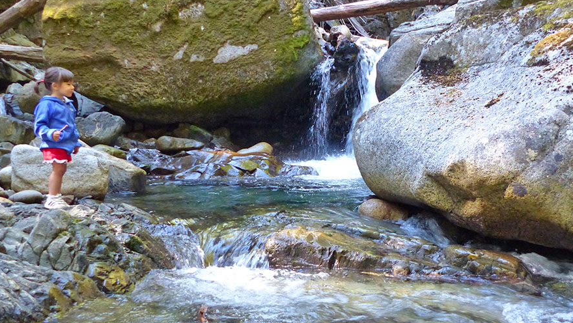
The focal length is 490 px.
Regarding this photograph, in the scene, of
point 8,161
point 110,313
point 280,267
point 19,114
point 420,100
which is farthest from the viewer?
point 19,114

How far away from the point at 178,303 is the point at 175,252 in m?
1.32

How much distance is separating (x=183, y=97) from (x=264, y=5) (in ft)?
8.05

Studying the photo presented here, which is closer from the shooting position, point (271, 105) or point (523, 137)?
point (523, 137)

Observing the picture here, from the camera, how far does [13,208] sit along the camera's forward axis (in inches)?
199

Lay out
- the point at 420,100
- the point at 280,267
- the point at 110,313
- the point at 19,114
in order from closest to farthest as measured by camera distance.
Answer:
the point at 110,313
the point at 280,267
the point at 420,100
the point at 19,114

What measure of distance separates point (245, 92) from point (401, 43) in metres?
3.29

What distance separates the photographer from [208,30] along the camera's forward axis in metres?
9.93

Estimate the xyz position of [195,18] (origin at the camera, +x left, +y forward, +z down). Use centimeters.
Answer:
(176, 982, -276)

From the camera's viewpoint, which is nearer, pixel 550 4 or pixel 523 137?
pixel 523 137

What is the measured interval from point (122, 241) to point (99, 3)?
644cm

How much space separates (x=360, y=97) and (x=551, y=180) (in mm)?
7848

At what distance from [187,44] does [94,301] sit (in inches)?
275

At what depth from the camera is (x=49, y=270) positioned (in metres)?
3.92

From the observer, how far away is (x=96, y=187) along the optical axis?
644 centimetres

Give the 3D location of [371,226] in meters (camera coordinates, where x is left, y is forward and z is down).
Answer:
(-0.95, 5.43, 0.73)

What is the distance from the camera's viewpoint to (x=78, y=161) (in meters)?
6.42

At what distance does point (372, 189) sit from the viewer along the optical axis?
19.6 feet

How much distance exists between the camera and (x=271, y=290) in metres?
4.13

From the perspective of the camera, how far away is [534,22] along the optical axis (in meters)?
5.26

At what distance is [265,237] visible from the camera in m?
5.12

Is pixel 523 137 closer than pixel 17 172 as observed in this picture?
Yes

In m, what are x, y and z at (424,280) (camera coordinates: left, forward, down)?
(-1.24, 4.32, 1.06)
